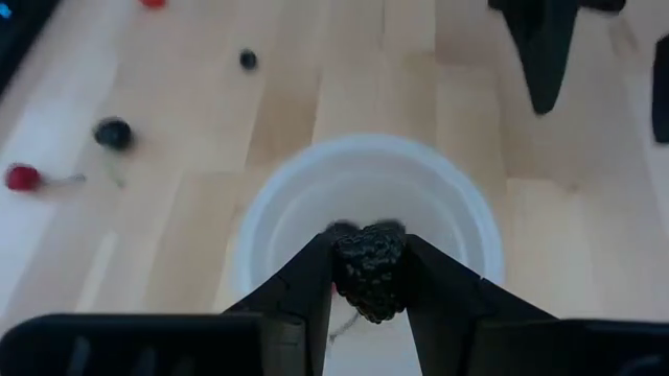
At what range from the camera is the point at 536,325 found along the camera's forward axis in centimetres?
4.3

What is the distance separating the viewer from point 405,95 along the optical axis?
26.7cm

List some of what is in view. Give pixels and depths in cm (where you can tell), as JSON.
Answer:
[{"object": "tupperware", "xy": [365, 209]}, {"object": "dark berry", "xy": [368, 268], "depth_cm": 8.9}]

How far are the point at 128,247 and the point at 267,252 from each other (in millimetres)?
141

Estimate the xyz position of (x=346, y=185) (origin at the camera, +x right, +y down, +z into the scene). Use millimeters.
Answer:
(5, -3, 170)

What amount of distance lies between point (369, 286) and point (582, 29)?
317 mm

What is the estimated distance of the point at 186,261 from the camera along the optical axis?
22.6 cm

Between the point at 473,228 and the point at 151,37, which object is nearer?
the point at 473,228

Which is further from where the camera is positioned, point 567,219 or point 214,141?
point 214,141

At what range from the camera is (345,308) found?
206 mm

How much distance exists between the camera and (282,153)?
0.832 feet

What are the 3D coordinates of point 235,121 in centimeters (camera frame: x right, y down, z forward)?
(-8.1, -5.5, 26.8)

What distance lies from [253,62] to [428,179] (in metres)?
0.20

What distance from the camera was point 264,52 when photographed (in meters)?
0.29

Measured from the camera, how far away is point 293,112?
26.8 cm

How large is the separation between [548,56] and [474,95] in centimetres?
10.2

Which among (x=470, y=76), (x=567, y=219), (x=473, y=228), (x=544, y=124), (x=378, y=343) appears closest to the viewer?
(x=473, y=228)

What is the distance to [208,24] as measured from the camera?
315mm
